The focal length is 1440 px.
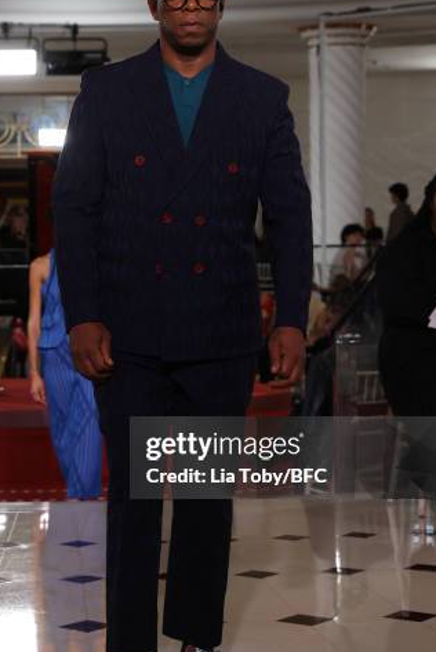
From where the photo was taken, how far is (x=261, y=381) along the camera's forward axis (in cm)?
1139

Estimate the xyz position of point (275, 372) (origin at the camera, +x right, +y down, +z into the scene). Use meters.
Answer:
(0.13, 0.10, 3.19)

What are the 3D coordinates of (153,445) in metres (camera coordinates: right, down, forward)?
(-0.14, 0.27, 3.18)

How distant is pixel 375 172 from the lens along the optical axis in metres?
22.5

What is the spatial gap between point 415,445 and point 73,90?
15845mm

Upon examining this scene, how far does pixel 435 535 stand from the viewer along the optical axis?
238 inches

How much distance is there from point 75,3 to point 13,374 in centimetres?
371

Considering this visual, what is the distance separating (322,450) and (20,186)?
18.2 m

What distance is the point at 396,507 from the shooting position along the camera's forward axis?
21.8 feet

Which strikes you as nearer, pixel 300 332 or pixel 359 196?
pixel 300 332

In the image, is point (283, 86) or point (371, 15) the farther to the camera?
point (371, 15)

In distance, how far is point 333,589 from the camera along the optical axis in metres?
4.93

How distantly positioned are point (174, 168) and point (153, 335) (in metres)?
0.38

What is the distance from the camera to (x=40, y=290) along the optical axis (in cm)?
672

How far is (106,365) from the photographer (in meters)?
3.14

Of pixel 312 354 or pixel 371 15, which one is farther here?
pixel 371 15

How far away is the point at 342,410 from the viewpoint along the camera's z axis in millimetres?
6646

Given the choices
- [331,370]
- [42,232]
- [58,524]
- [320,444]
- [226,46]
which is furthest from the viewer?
[226,46]

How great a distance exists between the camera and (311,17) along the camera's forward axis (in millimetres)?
14850

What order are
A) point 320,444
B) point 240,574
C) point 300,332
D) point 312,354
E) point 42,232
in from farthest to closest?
1. point 42,232
2. point 312,354
3. point 240,574
4. point 320,444
5. point 300,332

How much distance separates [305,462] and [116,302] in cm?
76

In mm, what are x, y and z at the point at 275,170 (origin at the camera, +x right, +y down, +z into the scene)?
(131, -356, 3276)

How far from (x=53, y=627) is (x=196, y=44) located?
1.93m
